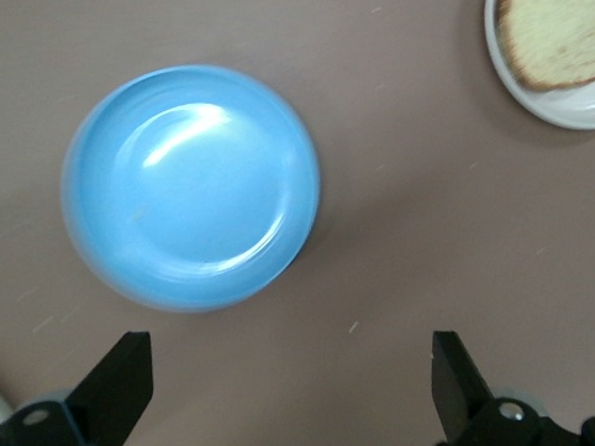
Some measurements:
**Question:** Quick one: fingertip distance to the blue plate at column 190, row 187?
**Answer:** 26.7 cm.

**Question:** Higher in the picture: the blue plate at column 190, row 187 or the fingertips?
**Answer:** The blue plate at column 190, row 187.

